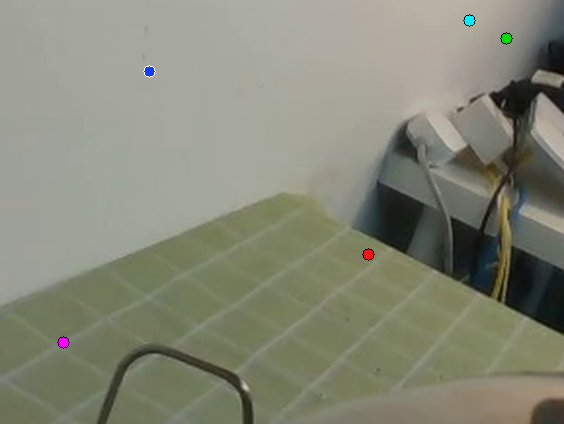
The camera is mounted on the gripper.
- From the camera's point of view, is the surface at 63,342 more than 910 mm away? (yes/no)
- No
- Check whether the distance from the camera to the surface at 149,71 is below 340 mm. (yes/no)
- No
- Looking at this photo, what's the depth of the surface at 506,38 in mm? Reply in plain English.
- It's roughly 1078 mm from the lens.
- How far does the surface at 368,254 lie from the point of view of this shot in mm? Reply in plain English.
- Looks like 851 mm.
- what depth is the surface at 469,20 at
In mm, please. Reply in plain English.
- Somewhere near 978 mm.
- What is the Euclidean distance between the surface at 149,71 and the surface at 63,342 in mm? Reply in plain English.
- Close to 155 mm.
